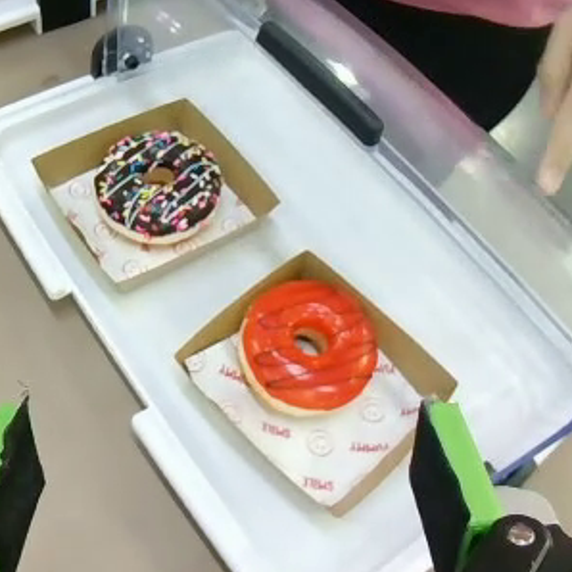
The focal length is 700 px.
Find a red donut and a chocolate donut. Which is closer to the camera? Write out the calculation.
Red donut: pixel (313, 315), depth ≈ 45.1 cm
Chocolate donut: pixel (160, 181), depth ≈ 52.6 cm
Compare the depths: 45.1 < 52.6
Closer to the camera: red donut
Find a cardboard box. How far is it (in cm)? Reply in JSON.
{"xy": [75, 158], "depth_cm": 52.7}
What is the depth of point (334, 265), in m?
0.519
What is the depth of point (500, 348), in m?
0.491
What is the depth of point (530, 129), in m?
2.063
